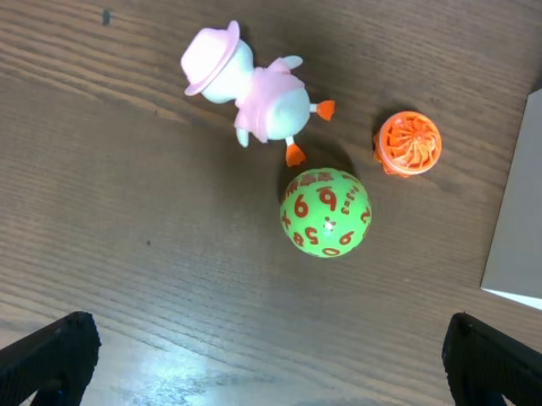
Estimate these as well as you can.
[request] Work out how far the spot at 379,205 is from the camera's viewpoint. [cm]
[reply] approx. 31.5cm
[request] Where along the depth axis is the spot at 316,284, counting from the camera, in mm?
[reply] approx. 302mm
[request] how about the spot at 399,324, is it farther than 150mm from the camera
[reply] yes
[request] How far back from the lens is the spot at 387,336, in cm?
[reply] approx. 30.2cm
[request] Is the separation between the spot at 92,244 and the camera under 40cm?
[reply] yes
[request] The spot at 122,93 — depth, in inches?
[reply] approx. 12.1in
